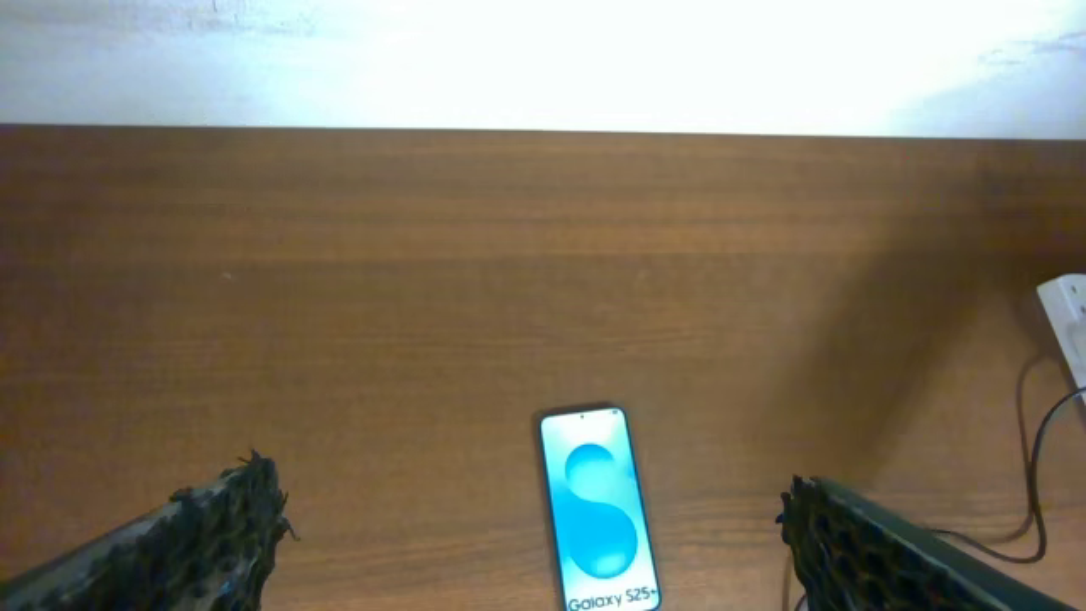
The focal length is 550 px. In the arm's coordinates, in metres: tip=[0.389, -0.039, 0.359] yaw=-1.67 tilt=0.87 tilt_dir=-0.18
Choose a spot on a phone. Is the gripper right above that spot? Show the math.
Phone: pixel (594, 489)
Spot straight below the gripper: (492, 537)
Offset right in the image ~ 0.081 m
Offset up in the image ~ 0.037 m
Image right, in the arm's axes = (cos(yaw), sin(yaw)) = (cos(-1.67), sin(-1.67)) = (-0.099, -0.995)
Image up, in the arm's axes = (-sin(yaw), cos(yaw)) = (0.995, -0.099)
Move = offset right * image right + offset up * image up = 0.081 * (-0.099, -0.995) + 0.037 * (0.995, -0.099) = (0.029, -0.084) m
New position = tip + move = (0.389, -0.039) + (0.029, -0.084) = (0.418, -0.123) m
Distance to move = sqrt(0.029**2 + (-0.084)**2) = 0.089 m
Lined up (within 0.02 m)? 0.089 >= 0.02, so no
